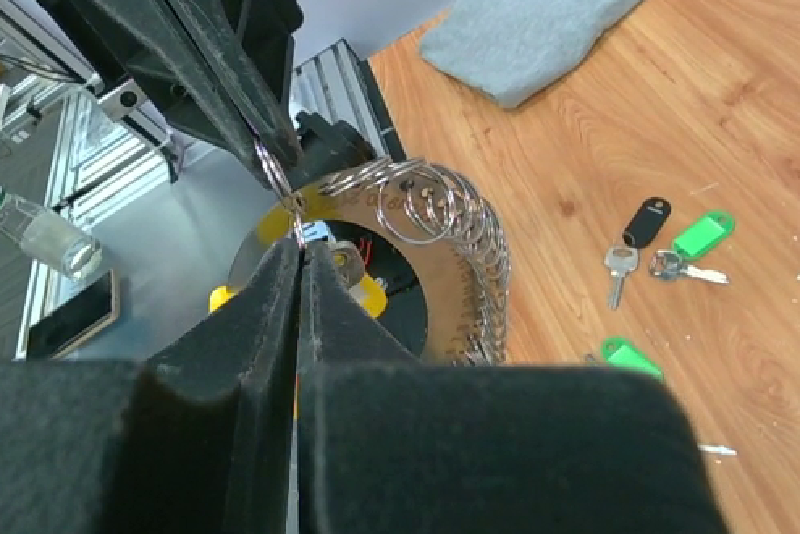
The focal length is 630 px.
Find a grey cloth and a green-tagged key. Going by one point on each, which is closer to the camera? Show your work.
Grey cloth: pixel (522, 26), depth ~ 66.8 cm
Green-tagged key: pixel (716, 224), depth ~ 47.0 cm
Comparison: 47.0 < 66.8
Closer to the camera: green-tagged key
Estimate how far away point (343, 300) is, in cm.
10.5
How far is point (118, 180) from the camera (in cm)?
98.5
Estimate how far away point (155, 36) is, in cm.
16.3
